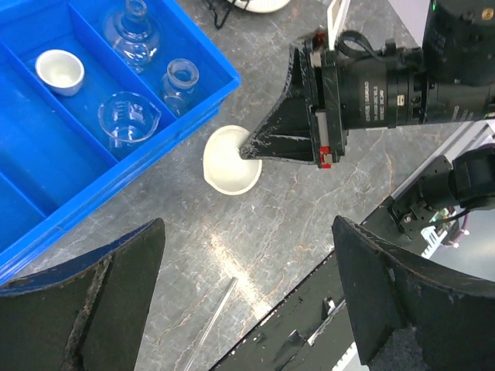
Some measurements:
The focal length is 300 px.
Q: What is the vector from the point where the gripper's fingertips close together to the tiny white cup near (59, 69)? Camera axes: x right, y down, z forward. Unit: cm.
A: (-21.6, -15.2, 18.9)
